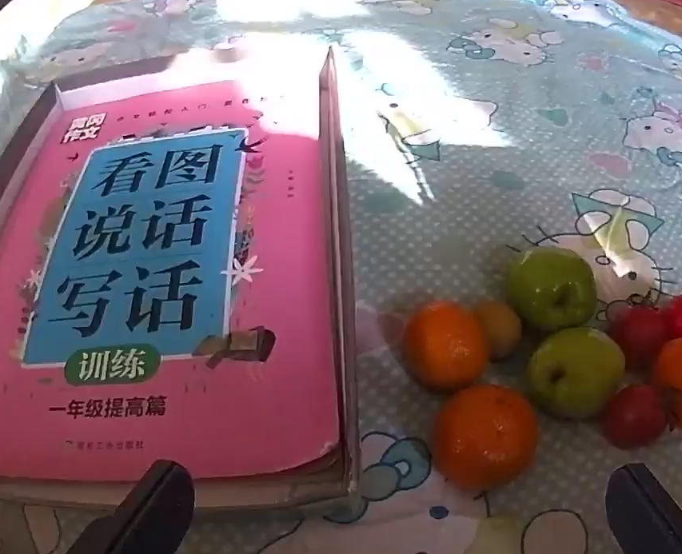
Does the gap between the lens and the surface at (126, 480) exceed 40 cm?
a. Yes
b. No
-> b
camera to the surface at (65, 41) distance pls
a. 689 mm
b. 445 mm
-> b
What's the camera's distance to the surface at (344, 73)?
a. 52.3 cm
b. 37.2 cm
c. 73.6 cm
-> b
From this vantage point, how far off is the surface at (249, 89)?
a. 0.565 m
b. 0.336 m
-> b
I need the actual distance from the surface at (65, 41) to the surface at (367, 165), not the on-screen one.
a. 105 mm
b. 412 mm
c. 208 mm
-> b
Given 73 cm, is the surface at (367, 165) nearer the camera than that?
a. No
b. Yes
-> b
